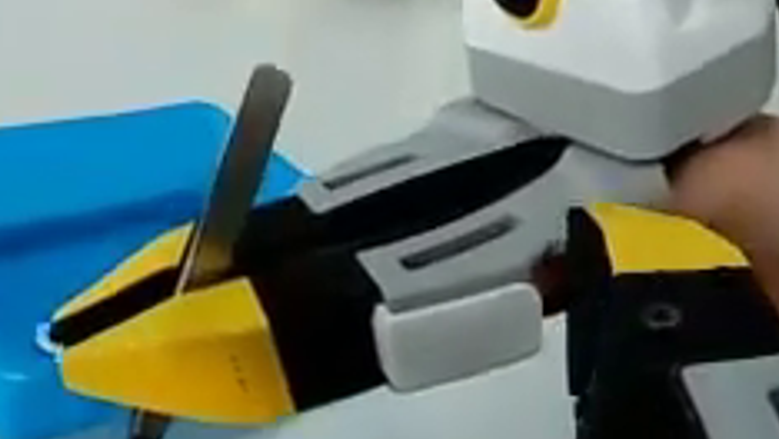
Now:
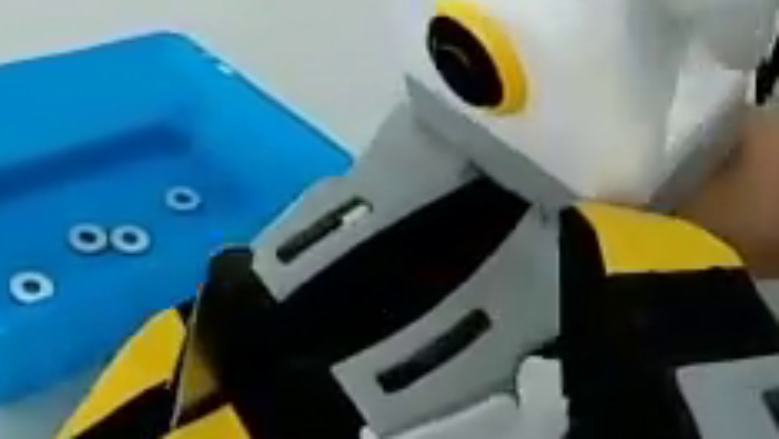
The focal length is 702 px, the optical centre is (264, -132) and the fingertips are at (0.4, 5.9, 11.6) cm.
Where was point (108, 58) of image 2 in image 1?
[141, 123]
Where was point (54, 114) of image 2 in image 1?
[87, 174]
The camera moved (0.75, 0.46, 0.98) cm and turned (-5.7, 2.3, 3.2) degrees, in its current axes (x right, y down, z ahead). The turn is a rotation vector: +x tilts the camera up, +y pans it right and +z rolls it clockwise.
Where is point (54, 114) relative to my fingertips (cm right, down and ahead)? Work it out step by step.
Match in image 1: (87, 174)
Lens distortion: large, but it has little effect on this depth
With the camera's turn undone = (87, 174) rotated by (5.7, -2.3, -3.2) degrees = (79, 107)
Parallax in x = 79 - 54 = 25 px
Pixels from centre = 79 - 264 = -185 px
Depth = (focal length × move right - pixels from centre × move ahead) / parallax = (702 × 0.75 - (-185) × 0.98) / 25 = (526.5 - (-181.3)) / 25 = 707.8 / 25 = 28.3 cm
Right of the camera ≈ -9.1 cm
Down from the camera ≈ 10.7 cm
Offset = (right, down, depth) - fingertips = (-9.1, 10.7, 28.3) - (0.4, 5.9, 11.6) = (-9.5, 4.8, 16.7) cm
Is that point where the fingertips would close? no
